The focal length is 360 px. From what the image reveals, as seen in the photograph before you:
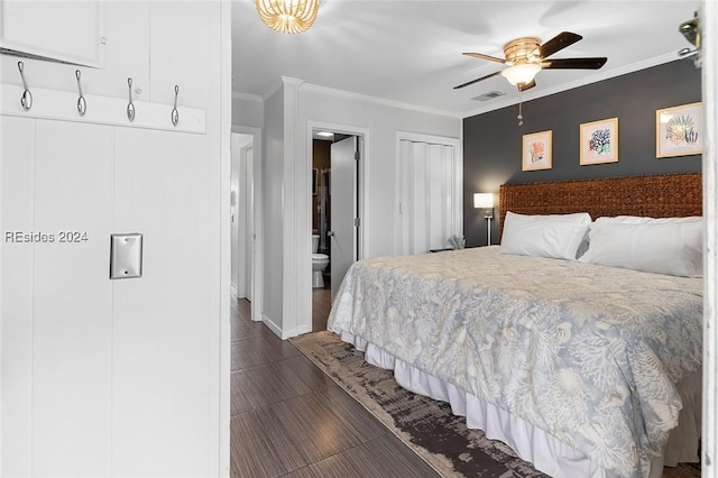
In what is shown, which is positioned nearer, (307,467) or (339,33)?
(307,467)

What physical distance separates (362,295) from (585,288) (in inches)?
64.2

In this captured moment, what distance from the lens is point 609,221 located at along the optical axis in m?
2.87

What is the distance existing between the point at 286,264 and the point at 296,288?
0.95 feet

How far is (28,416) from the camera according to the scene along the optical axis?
80 cm

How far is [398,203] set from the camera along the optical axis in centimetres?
450

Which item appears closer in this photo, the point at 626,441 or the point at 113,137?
the point at 113,137

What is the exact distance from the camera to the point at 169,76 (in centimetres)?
93

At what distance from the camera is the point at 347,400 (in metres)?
2.42

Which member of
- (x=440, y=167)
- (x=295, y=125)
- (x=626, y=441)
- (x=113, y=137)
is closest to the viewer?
(x=113, y=137)

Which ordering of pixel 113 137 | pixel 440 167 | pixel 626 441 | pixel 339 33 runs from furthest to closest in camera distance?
pixel 440 167, pixel 339 33, pixel 626 441, pixel 113 137

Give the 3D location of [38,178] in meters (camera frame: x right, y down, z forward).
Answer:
(-0.70, -0.13, 0.80)

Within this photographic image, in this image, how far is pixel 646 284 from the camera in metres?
2.04

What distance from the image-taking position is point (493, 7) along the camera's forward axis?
7.68 feet

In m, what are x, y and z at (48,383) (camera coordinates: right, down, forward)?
(-0.69, 0.32, 0.81)

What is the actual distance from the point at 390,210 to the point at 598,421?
10.6 ft

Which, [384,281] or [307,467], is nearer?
[307,467]

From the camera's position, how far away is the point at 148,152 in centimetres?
91

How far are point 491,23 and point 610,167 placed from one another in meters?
1.90

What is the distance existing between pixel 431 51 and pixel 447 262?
68.3 inches

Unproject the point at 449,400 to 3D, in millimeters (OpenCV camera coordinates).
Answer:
(567, 1010, 2287)

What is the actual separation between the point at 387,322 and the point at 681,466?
170 centimetres

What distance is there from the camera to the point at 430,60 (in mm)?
3164
